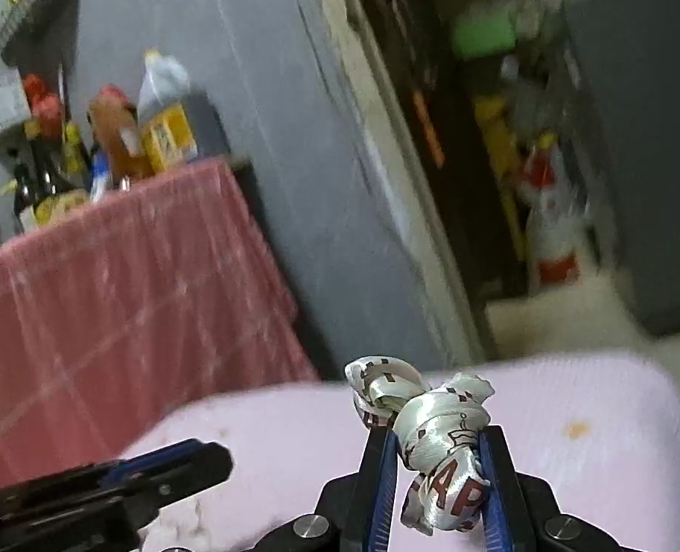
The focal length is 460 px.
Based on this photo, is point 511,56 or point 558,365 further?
point 511,56

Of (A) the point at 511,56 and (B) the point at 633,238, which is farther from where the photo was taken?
(A) the point at 511,56

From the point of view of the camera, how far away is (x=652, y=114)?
76.2 cm

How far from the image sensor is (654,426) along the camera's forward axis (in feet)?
0.586

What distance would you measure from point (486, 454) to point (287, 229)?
2.320 feet

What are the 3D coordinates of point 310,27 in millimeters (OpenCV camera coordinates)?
(-62, -390, 645)

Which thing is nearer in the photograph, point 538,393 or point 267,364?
point 538,393

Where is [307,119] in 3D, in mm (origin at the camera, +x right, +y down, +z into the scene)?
(-58, -248, 701)

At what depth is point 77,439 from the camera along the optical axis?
0.397m

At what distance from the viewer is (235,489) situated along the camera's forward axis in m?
0.285

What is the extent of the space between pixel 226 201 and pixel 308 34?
0.944 feet

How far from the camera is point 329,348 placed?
84.4 cm

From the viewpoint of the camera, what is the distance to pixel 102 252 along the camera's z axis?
47.8 centimetres

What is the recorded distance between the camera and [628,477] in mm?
153

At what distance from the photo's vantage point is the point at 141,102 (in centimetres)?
72.5

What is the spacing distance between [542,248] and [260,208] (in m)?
1.075

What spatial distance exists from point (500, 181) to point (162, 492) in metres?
1.515
